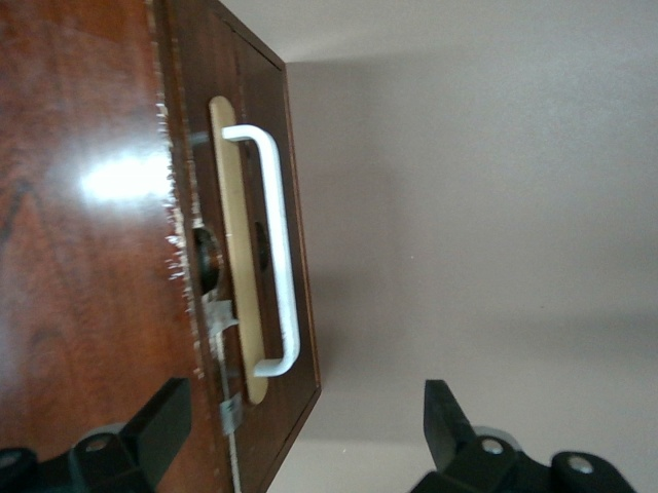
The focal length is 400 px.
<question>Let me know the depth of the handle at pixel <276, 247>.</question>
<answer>25.3 centimeters.</answer>
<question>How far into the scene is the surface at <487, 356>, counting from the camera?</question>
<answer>38.8 centimeters.</answer>
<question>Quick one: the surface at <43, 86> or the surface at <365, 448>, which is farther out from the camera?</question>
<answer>The surface at <365, 448>.</answer>
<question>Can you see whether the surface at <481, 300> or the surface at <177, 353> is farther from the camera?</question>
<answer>The surface at <481, 300>.</answer>
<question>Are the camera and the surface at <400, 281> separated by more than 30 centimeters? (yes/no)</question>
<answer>Yes.</answer>
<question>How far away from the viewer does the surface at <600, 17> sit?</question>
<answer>33.0 centimeters.</answer>
